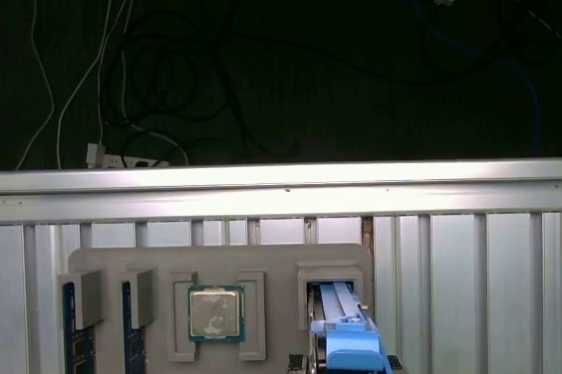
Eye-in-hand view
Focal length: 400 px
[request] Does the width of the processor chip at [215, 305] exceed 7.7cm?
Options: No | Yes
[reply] No
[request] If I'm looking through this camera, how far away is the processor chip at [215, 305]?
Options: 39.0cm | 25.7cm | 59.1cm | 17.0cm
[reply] 25.7cm
